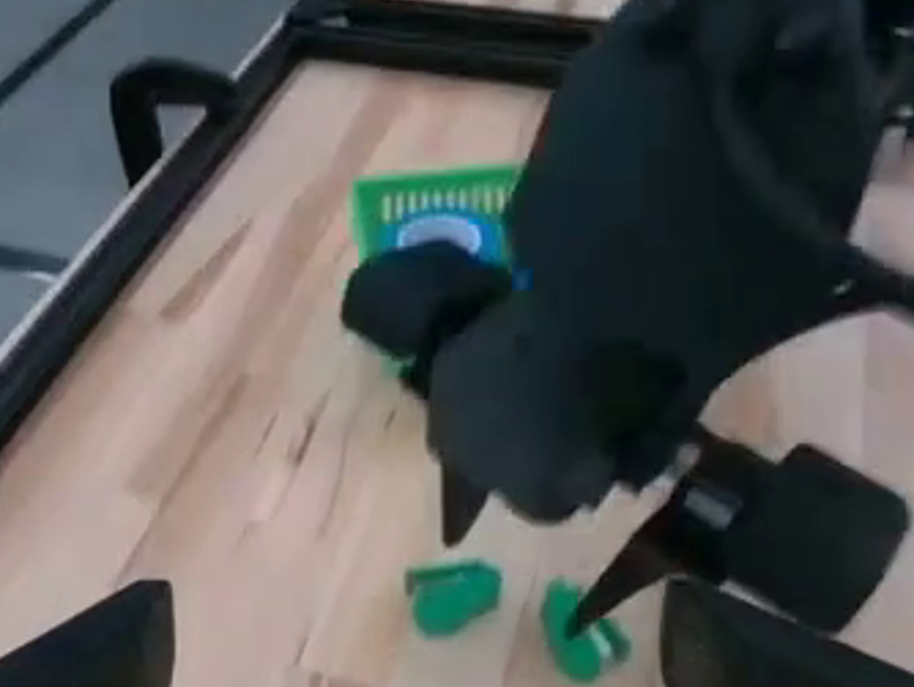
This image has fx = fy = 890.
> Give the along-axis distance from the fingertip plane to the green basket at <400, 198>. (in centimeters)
~40.7 cm.
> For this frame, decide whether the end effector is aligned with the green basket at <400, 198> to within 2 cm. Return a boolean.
False
